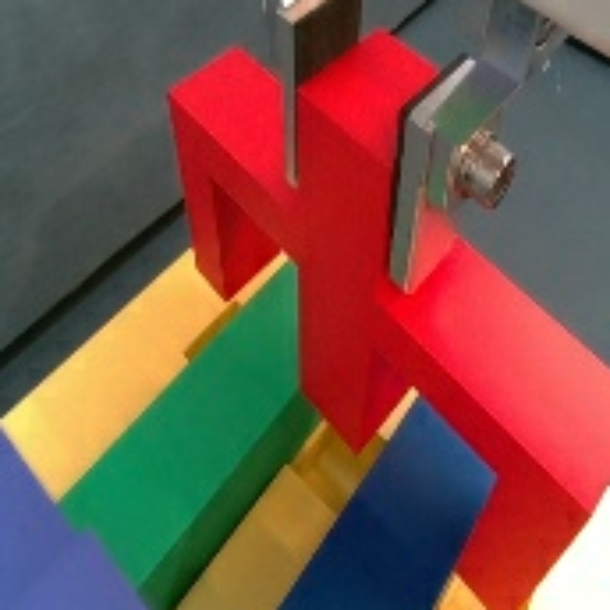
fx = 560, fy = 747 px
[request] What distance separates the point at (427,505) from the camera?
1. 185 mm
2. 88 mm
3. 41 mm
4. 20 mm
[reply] 1
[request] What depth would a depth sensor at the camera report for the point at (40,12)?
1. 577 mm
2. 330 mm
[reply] 2
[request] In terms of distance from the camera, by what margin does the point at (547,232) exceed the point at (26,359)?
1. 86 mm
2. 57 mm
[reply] 2
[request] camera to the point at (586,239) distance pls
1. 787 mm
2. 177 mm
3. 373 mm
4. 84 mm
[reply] 3
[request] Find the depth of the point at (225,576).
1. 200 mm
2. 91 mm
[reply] 1
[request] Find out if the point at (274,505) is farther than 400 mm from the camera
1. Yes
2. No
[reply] 2
